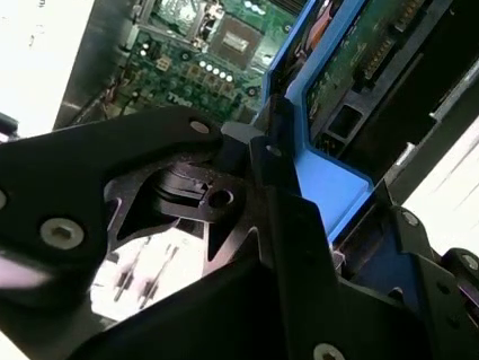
Prompt: Exceeds 67 millimeters in width: the square chip located at (234, 43)?
Response: No.

Prompt: Guess how far the square chip located at (234, 43) is from the lens.
Response: 432 millimeters.

